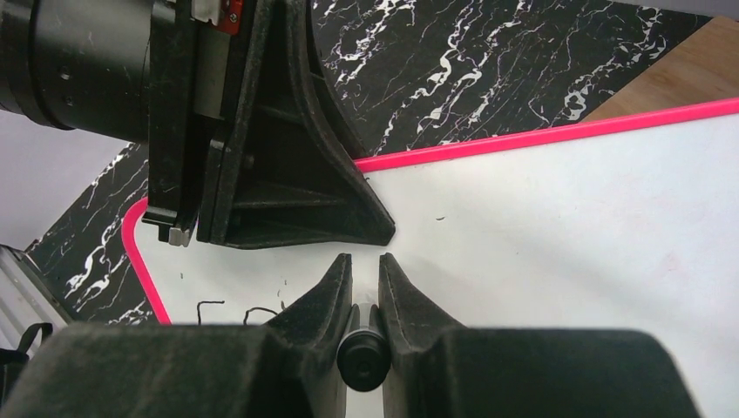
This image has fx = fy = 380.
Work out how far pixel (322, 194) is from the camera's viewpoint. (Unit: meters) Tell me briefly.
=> From the lens, pixel (322, 194) is about 0.155 m away.
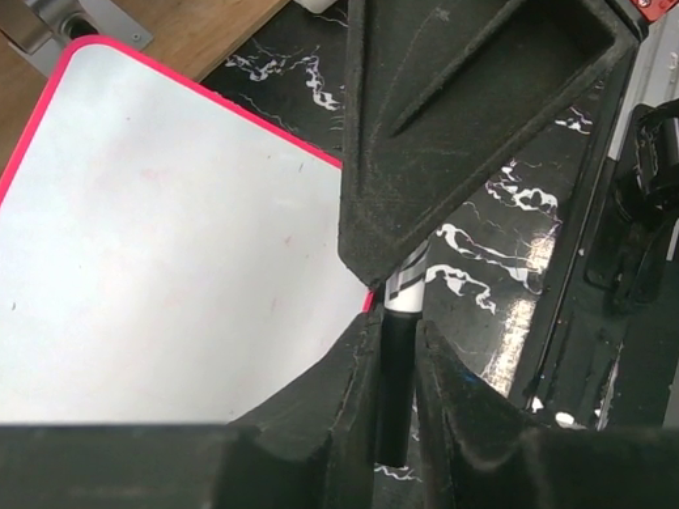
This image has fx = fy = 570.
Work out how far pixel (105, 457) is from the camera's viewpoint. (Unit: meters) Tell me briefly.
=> From the lens, pixel (105, 457) is about 0.034 m away.
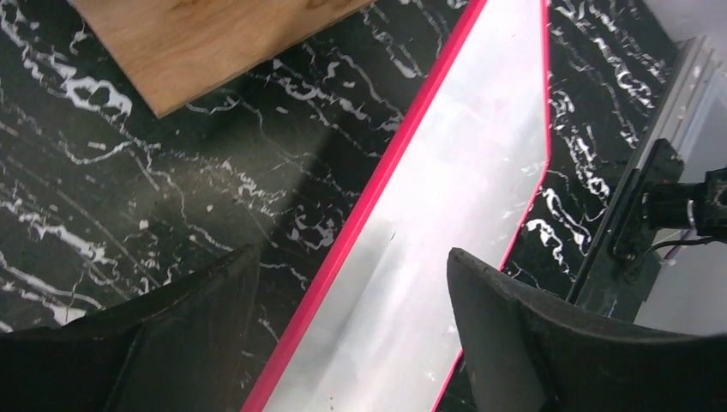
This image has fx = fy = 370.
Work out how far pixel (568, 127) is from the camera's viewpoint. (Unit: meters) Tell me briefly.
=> From the lens, pixel (568, 127) is about 0.463 m away.
